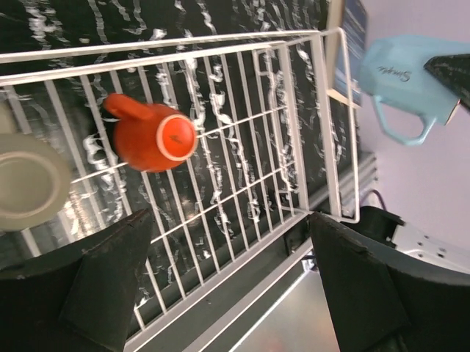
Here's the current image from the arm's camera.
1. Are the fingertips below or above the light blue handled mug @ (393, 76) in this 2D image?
below
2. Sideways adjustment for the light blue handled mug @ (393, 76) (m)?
right 0.166 m
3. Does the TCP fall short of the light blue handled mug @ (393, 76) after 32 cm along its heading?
no
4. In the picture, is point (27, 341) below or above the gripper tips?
below
